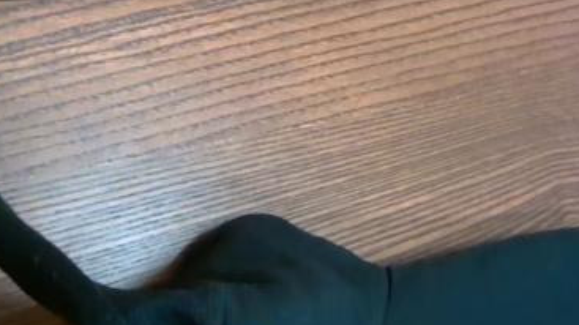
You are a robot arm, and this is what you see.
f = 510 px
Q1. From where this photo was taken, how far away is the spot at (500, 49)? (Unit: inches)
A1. Roughly 14.9in from the viewpoint.

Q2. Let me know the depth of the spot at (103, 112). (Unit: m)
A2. It's 0.224m away.

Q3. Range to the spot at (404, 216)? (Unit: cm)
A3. Close to 29.4cm.

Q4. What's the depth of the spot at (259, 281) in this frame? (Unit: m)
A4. Roughly 0.227m from the viewpoint.

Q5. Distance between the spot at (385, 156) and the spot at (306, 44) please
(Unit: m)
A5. Straight line: 0.077m.

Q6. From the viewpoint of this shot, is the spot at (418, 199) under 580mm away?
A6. Yes

